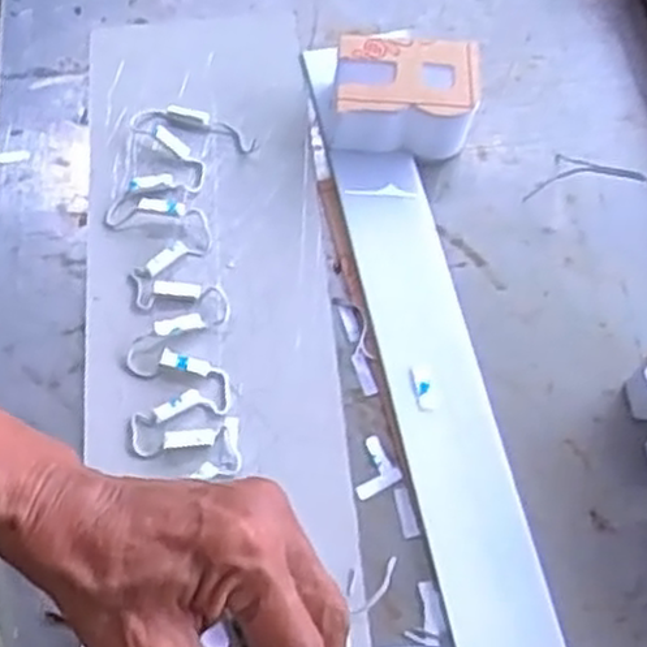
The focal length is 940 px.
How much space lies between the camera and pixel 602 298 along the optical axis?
0.544 metres

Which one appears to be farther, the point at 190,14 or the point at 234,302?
the point at 190,14

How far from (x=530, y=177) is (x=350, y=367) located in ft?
0.536

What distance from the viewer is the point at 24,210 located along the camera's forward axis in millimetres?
561

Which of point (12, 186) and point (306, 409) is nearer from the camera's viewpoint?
point (306, 409)

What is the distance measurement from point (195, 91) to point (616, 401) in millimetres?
312

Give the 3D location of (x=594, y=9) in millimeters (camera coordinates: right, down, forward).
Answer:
(179, -209, 638)

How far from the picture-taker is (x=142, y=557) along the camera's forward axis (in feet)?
1.051

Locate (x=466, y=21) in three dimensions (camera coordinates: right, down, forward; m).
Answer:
(0.093, -0.197, 0.618)

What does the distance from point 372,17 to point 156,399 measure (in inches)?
11.47

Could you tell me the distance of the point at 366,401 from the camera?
0.510 m

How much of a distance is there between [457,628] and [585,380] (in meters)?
0.150

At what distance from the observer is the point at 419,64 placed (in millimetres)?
557

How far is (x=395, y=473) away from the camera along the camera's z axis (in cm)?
49.2

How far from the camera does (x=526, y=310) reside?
538 millimetres

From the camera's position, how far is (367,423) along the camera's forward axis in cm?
50.6

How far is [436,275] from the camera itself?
0.527m

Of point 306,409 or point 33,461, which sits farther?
point 306,409

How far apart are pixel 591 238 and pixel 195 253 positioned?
229 mm

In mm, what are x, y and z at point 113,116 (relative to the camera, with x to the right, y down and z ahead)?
(-131, -130, 574)

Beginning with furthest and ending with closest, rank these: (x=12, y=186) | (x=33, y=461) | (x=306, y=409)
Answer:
(x=12, y=186) > (x=306, y=409) > (x=33, y=461)

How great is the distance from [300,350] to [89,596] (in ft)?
0.726

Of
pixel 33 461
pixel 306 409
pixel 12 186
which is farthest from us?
pixel 12 186
